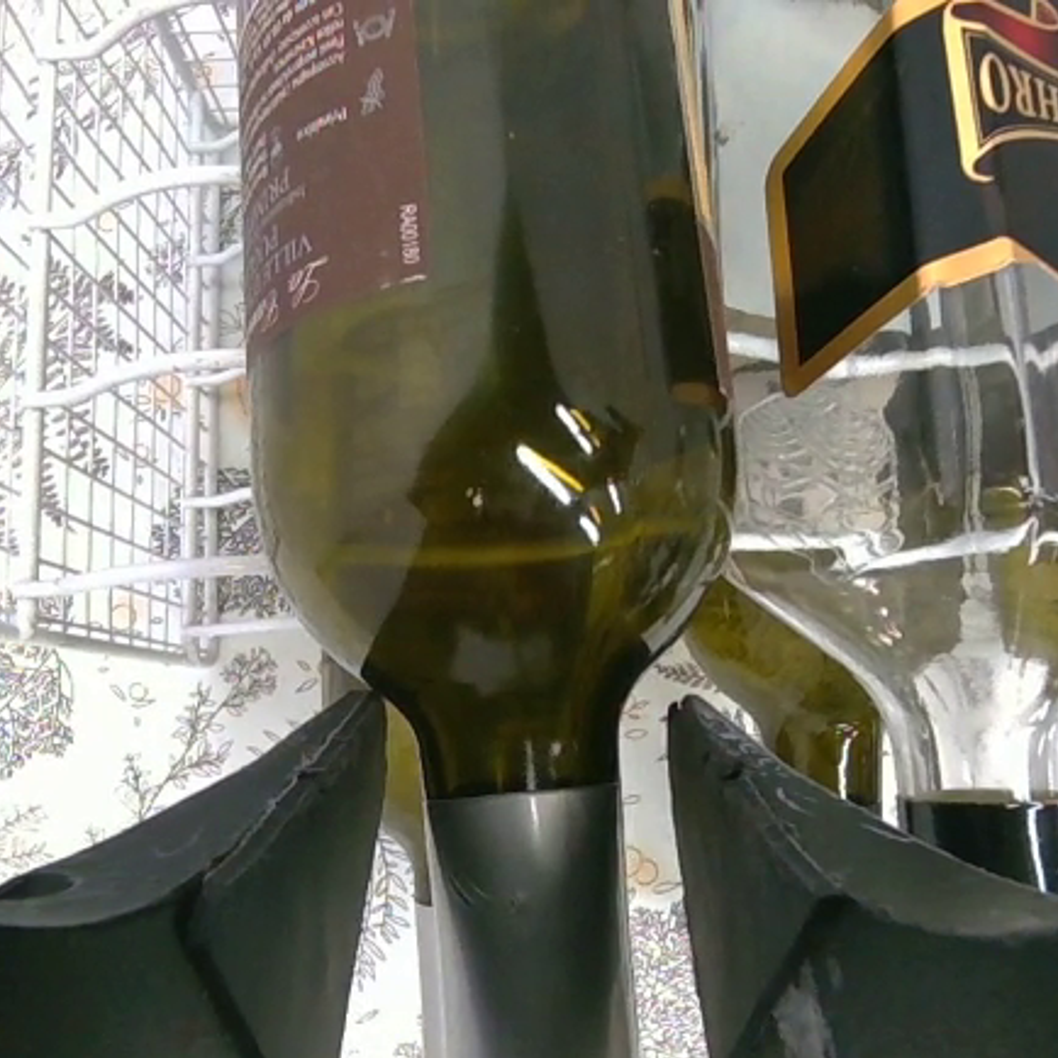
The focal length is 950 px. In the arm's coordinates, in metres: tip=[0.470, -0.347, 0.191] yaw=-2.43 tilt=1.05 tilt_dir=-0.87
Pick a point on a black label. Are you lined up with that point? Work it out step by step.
Black label: at (988, 135)
Spot straight below the gripper: (522, 717)
Gap right in the picture: about 0.060 m
Gap up in the picture: about 0.075 m
Picture right, in the arm's axes = (cos(yaw), sin(yaw)) = (cos(-2.43), sin(-2.43)) = (-0.757, -0.653)
Picture up, in the arm's axes = (-sin(yaw), cos(yaw)) = (0.653, -0.757)
Move = gap right * picture right + gap up * picture up = 0.060 * (-0.757, -0.653) + 0.075 * (0.653, -0.757) = (0.004, -0.096) m
New position = tip + move = (0.470, -0.347) + (0.004, -0.096) = (0.474, -0.443) m
Distance to move = sqrt(0.004^2 + (-0.096)^2) = 0.096 m
Lined up (within 0.02 m)? 0.096 >= 0.02, so no
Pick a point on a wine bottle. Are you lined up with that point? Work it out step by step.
Wine bottle: at (995, 408)
Spot straight below the gripper: (522, 717)
Gap right in the picture: about 0.060 m
Gap up in the picture: about 0.038 m
Picture right, in the arm's axes = (cos(yaw), sin(yaw)) = (cos(-2.43), sin(-2.43)) = (-0.757, -0.653)
Picture up, in the arm's axes = (-sin(yaw), cos(yaw)) = (0.653, -0.757)
Move = gap right * picture right + gap up * picture up = 0.060 * (-0.757, -0.653) + 0.038 * (0.653, -0.757) = (-0.021, -0.068) m
New position = tip + move = (0.470, -0.347) + (-0.021, -0.068) = (0.449, -0.415) m
Distance to move = sqrt((-0.021)^2 + (-0.068)^2) = 0.071 m
Lined up (within 0.02 m)? 0.071 >= 0.02, so no
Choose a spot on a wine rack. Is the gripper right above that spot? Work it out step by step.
Wine rack: at (106, 535)
Spot straight below the gripper: (522, 717)
Gap right in the picture: about -0.140 m
Gap up in the picture: about 0.069 m
Picture right, in the arm's axes = (cos(yaw), sin(yaw)) = (cos(-2.43), sin(-2.43)) = (-0.757, -0.653)
Picture up, in the arm's axes = (-sin(yaw), cos(yaw)) = (0.653, -0.757)
Move = gap right * picture right + gap up * picture up = -0.140 * (-0.757, -0.653) + 0.069 * (0.653, -0.757) = (0.151, 0.039) m
New position = tip + move = (0.470, -0.347) + (0.151, 0.039) = (0.621, -0.308) m
Distance to move = sqrt(0.151^2 + 0.039^2) = 0.156 m
Lined up (within 0.02 m)? 0.156 >= 0.02, so no
